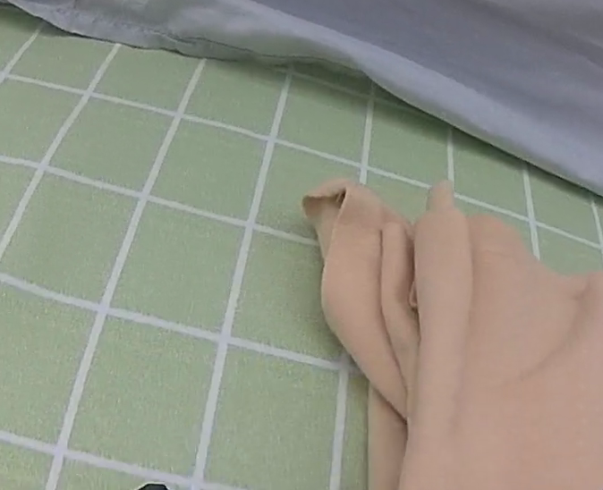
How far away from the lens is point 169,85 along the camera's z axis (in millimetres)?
275

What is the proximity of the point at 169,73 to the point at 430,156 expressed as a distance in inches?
4.71

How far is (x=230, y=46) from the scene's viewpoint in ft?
0.947

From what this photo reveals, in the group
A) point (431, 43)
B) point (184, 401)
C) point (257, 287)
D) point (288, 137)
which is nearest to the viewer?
point (184, 401)

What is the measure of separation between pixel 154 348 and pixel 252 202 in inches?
2.82

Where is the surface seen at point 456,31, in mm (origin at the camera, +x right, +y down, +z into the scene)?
(70, -103, 300)

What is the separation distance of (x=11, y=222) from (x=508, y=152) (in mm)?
217

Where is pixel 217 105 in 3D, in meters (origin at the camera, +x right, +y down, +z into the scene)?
(-0.035, -0.058, 0.274)

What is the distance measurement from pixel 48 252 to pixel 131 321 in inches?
1.49

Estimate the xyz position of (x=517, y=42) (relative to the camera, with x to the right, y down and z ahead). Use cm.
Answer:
(10.1, -10.0, 30.1)

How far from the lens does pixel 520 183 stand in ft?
0.981

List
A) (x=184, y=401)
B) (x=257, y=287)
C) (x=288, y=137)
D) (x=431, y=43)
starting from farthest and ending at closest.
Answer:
(x=431, y=43)
(x=288, y=137)
(x=257, y=287)
(x=184, y=401)

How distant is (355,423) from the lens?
0.200 m

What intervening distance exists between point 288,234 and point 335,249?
0.026m

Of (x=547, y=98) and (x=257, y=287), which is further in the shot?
(x=547, y=98)

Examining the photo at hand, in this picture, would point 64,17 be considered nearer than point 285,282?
No

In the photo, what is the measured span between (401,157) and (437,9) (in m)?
0.077

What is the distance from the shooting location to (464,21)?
298 mm

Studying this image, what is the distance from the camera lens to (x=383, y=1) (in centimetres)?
29.5

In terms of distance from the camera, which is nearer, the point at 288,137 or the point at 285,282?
the point at 285,282

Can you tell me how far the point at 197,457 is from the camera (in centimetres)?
17.9

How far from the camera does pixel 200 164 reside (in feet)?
0.821

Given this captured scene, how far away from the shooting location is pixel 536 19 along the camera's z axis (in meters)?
0.293
